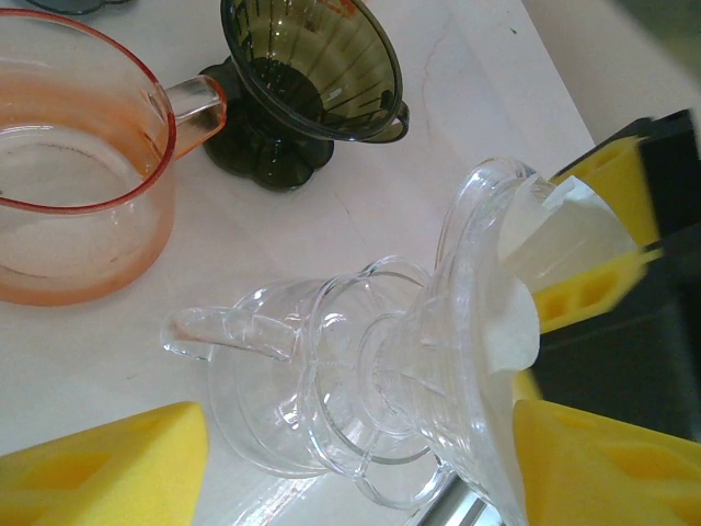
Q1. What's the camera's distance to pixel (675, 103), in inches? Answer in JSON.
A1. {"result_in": 21.9}

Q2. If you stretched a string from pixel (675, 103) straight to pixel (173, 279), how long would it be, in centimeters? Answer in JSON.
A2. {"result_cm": 65.1}

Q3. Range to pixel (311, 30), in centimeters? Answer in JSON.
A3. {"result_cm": 25.6}

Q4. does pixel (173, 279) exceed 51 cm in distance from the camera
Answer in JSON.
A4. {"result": false}

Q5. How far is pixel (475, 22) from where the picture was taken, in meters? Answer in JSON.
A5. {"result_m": 0.491}

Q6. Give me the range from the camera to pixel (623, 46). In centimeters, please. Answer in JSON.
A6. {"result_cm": 56.8}

